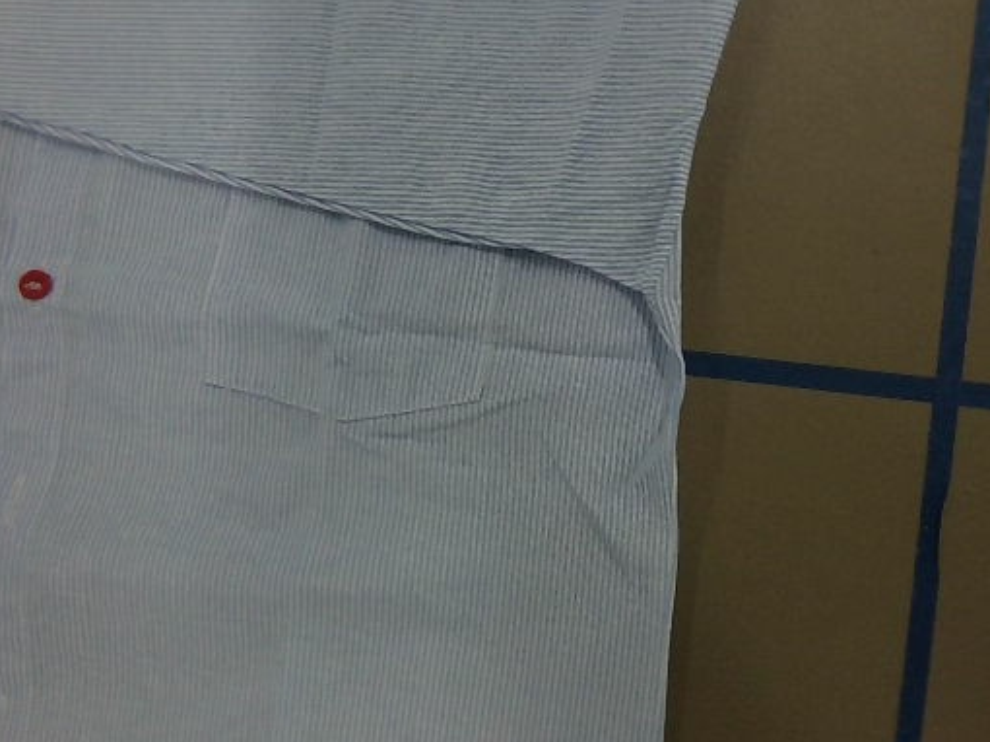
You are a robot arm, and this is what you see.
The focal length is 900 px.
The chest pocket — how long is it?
around 117 millimetres
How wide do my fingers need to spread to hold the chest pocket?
around 77 millimetres
